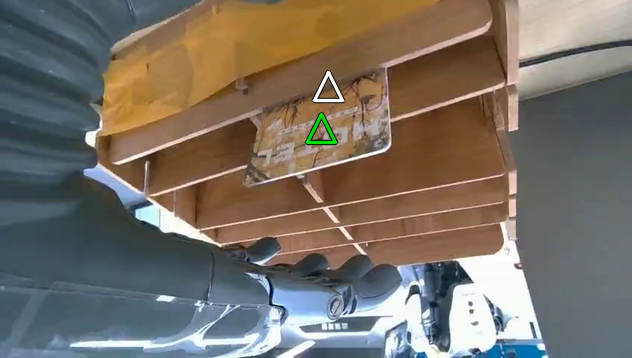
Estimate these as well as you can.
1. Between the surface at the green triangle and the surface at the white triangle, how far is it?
About 0.8 inches, straight-line.
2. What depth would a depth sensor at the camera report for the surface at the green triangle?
It's roughly 4.5 inches from the lens.
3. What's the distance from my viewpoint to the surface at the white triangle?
Its depth is about 5.0 inches.
